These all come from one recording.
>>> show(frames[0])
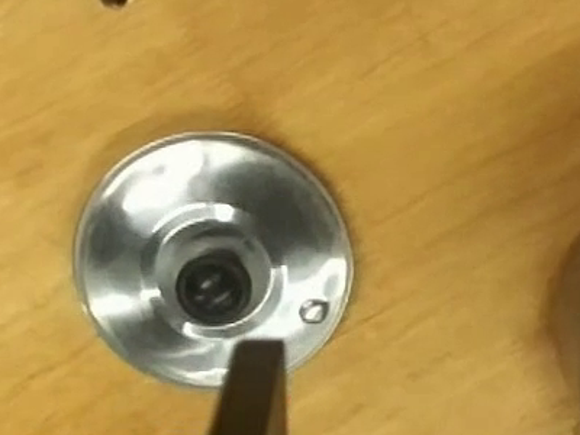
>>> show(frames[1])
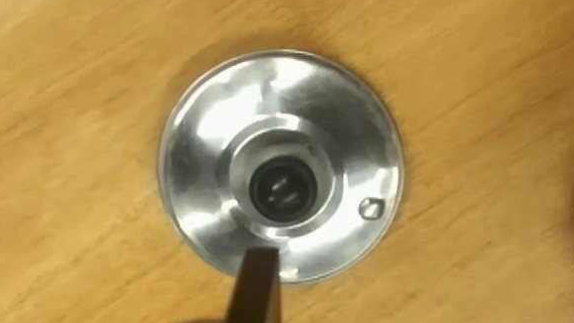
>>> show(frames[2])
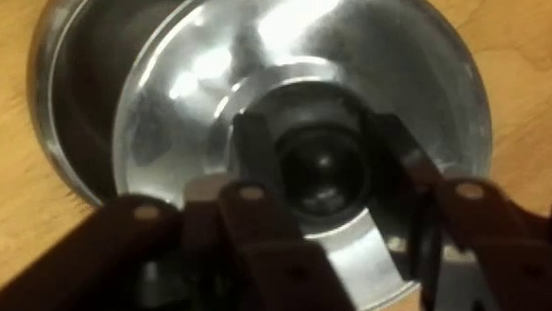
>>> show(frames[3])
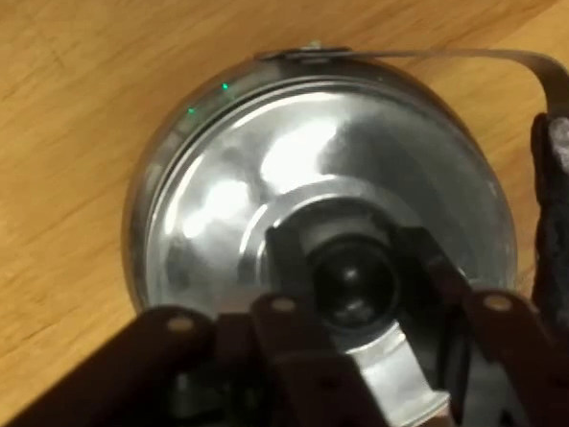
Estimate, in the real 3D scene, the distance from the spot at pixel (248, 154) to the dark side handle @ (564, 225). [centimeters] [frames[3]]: 9.0
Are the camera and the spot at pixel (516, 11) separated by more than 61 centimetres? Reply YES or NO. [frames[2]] NO
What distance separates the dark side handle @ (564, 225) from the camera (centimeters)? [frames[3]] 19.8
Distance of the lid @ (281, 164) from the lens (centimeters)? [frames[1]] 26.7
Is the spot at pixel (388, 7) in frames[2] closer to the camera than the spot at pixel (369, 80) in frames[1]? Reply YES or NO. YES
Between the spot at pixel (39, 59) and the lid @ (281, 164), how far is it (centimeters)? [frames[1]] 10.1
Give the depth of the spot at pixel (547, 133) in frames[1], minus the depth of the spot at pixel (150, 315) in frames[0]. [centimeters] -8.6
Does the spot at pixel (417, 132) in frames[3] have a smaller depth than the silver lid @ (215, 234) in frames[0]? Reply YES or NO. YES
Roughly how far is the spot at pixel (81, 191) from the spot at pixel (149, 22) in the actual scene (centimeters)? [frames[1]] 7.3
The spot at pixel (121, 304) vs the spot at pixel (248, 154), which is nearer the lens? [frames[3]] spot at pixel (248, 154)
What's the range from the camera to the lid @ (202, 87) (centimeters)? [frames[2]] 17.9
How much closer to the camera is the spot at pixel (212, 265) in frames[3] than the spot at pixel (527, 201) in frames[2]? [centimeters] 18.6
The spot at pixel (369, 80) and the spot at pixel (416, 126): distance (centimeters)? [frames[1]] 2.6
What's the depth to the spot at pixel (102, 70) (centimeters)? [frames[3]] 24.8
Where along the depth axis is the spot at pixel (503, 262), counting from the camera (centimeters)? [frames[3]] 18.6
